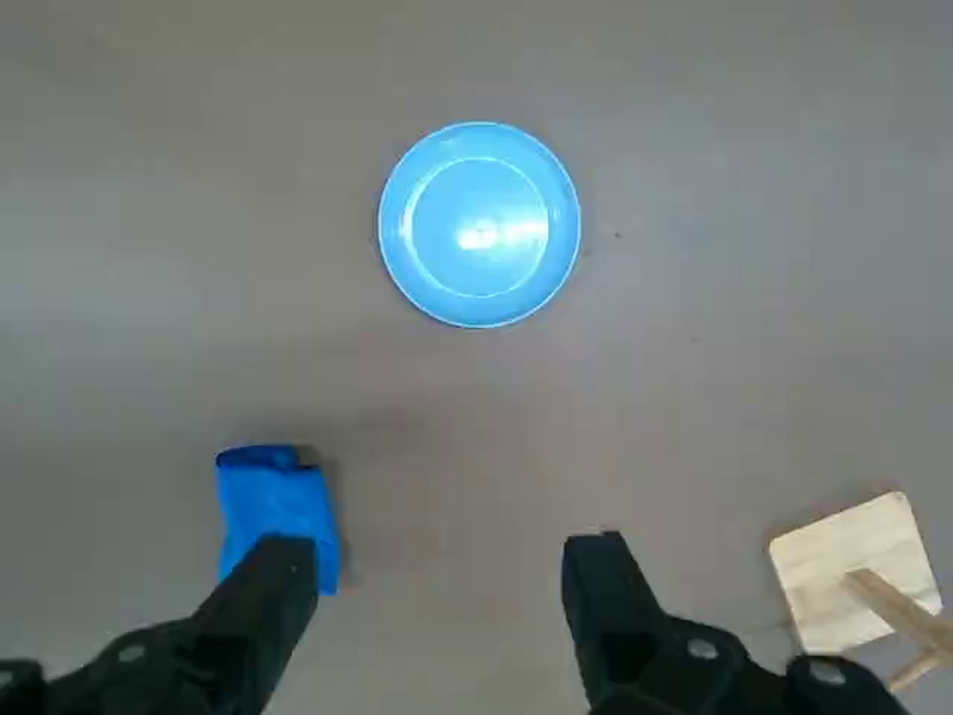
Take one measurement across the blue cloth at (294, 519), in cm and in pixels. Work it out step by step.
True size ≈ 10.5 cm
Opposite edges: (227, 522), (333, 518)
Size in the image = √((333 - 227)² + (522 - 518)²) = 106 px
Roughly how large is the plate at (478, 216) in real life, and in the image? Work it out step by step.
True size ≈ 19.6 cm
Opposite edges: (479, 122), (479, 326)
Size in the image = 326 - 122 = 204 px
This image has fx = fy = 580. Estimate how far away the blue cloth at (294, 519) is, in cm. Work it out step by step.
Depth = focal length · true size / size in the image = 580 · 10.5 / 106 = 57.5 cm
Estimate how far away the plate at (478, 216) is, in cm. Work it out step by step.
Depth = focal length · true size / size in the image = 580 · 19.6 / 204 = 55.7 cm
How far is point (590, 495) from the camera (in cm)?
62.7
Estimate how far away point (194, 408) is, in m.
0.61
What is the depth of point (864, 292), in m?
0.60
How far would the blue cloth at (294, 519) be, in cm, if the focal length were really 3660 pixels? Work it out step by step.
Depth = focal length · true size / size in the image = 3660 · 10.5 / 106 = 362.5 cm
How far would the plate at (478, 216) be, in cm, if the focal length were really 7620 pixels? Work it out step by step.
Depth = focal length · true size / size in the image = 7620 · 19.6 / 204 = 732.1 cm
